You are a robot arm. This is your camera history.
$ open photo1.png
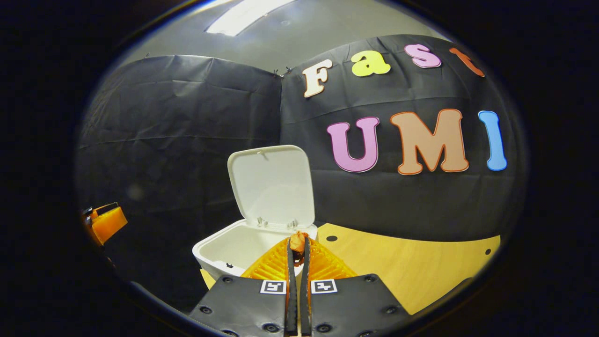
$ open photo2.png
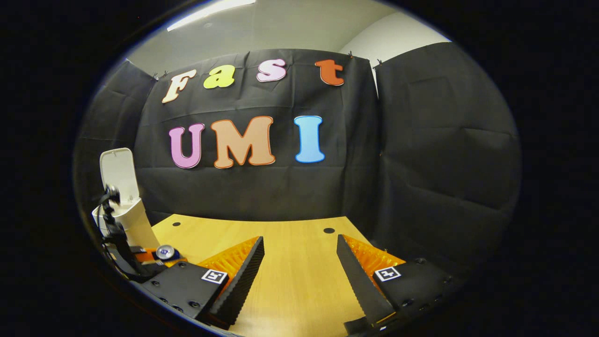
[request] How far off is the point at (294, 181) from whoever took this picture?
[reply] 892 mm
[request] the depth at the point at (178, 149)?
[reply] 805 mm
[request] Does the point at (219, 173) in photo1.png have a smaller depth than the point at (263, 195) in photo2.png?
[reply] no
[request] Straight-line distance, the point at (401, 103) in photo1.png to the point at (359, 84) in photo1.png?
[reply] 312 mm
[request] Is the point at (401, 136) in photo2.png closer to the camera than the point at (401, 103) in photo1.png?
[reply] no
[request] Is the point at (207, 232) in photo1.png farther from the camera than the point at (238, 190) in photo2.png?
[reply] yes
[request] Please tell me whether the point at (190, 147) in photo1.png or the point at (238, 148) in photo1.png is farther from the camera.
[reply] the point at (238, 148) in photo1.png
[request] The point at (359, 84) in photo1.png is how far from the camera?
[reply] 705 mm
